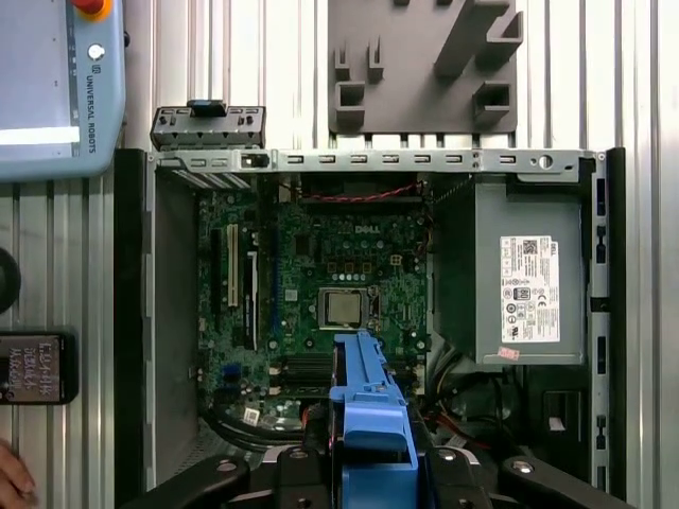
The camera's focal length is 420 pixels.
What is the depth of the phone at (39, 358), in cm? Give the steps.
True size ≈ 8.0 cm
Opposite edges: (39, 331), (39, 404)
Size in pixels = 404 - 331 = 73 px
Depth = focal length · true size / size in pixels = 420 · 8.0 / 73 = 46.0 cm
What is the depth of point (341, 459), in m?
0.118
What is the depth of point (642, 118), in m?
0.463
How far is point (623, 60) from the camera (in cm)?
46.4
